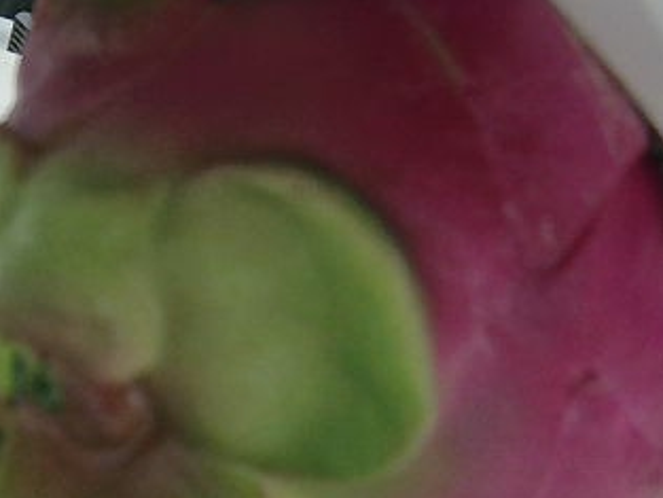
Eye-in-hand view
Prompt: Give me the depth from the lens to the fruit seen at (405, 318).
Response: about 3 in

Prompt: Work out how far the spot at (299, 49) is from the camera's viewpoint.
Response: about 3 in

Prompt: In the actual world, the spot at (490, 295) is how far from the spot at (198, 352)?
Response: about 1 in

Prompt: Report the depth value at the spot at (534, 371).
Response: about 4 in

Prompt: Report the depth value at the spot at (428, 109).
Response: about 3 in

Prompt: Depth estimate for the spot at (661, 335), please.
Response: about 4 in

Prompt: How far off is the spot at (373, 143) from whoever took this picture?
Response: about 3 in

